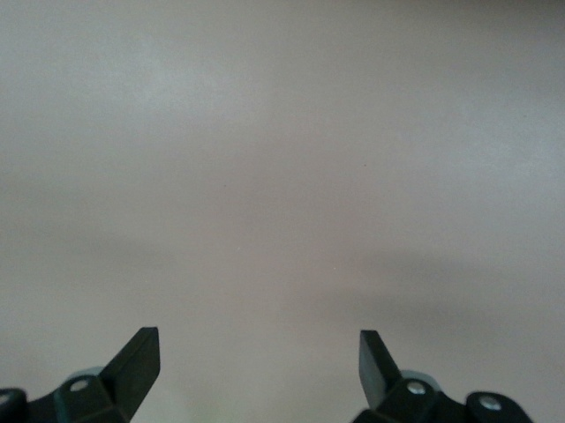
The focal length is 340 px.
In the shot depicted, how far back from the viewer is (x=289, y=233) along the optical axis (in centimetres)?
54.7

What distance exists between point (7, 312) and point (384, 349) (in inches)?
28.14

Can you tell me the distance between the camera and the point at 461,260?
53.8 centimetres

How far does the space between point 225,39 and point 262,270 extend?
361 millimetres

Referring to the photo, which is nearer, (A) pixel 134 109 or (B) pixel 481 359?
(A) pixel 134 109

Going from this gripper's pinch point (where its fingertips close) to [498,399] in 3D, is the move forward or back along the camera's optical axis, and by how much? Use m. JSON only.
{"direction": "back", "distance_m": 0.068}

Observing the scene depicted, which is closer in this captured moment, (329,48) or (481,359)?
(329,48)

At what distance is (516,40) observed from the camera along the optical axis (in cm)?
48.4

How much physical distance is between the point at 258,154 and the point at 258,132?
33mm

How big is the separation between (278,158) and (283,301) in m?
0.23

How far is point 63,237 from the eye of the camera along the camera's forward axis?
1.864 ft

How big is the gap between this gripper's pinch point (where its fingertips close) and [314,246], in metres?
0.39

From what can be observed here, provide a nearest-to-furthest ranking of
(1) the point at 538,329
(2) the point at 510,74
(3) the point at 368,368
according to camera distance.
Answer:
(3) the point at 368,368
(2) the point at 510,74
(1) the point at 538,329

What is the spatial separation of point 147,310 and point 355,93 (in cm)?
49.0

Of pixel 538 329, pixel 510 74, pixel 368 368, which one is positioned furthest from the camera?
pixel 538 329

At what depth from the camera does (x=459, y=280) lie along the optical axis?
1.784 feet

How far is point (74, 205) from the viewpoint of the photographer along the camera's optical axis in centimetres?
55.8

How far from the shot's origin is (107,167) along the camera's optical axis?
0.55 m

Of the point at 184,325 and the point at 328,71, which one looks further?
the point at 184,325

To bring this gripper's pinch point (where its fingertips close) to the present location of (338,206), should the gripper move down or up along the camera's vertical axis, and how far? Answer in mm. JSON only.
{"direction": "up", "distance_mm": 69}

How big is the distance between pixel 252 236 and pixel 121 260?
0.745 feet

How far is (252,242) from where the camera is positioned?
552mm

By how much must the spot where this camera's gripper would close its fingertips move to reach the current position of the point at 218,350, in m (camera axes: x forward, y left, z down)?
(0.423, 0.103, 0.178)

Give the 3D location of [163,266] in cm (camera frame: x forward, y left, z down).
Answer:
(56.7, 20.1, 9.0)

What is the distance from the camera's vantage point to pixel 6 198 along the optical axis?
0.56 m

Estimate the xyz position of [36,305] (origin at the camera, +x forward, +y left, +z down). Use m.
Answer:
(0.591, 0.434, 0.162)

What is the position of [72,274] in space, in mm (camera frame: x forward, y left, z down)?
(578, 362, 105)
